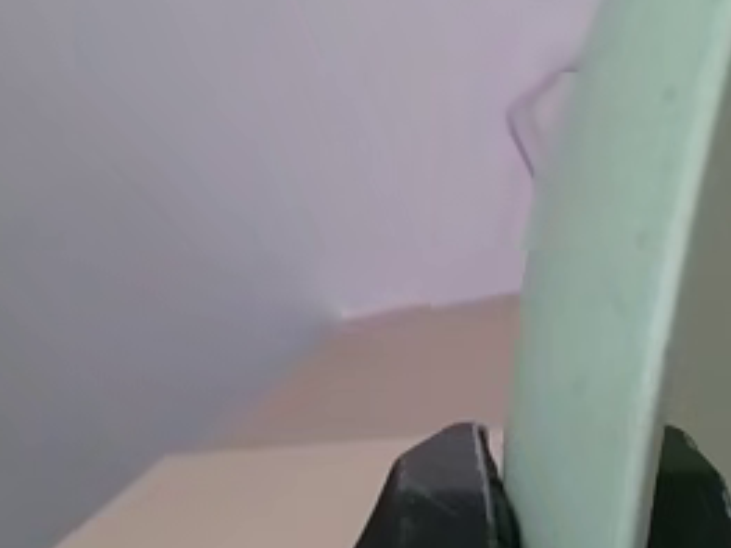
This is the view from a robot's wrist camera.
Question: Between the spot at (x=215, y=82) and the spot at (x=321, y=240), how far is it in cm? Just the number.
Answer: 14.6

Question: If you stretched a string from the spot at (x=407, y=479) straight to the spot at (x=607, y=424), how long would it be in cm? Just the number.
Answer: 1.7

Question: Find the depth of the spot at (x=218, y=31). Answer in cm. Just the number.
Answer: 84.5

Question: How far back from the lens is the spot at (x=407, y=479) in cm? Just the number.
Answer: 7.5

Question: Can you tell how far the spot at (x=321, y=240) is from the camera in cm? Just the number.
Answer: 88.8

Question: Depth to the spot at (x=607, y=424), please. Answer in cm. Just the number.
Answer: 6.5

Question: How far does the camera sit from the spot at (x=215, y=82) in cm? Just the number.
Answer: 86.9

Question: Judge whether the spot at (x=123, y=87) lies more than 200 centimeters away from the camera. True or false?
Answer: false

